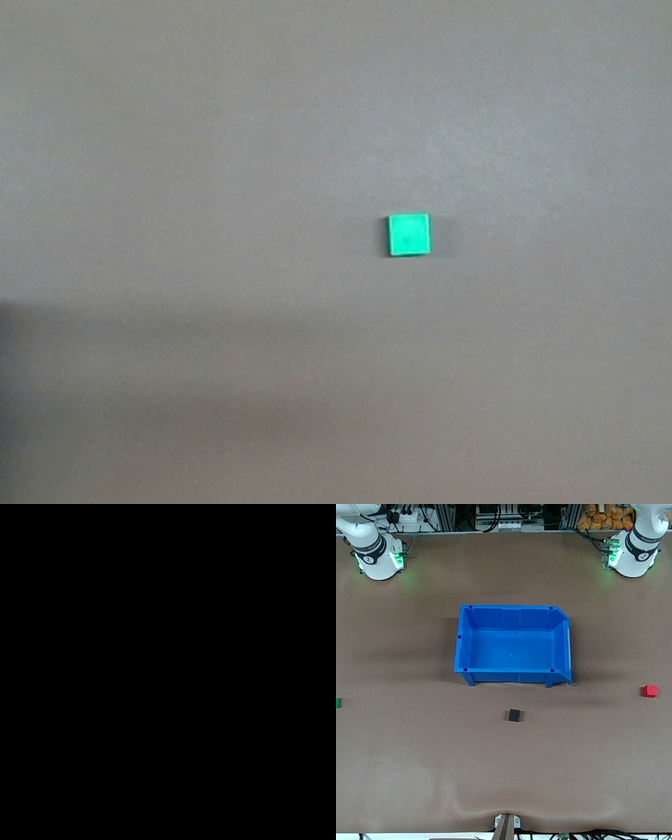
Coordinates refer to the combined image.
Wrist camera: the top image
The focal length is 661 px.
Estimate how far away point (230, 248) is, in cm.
62.8
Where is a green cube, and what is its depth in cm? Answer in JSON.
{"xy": [407, 233], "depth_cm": 59.2}
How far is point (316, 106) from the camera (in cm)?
60.8
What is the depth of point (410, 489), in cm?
66.0
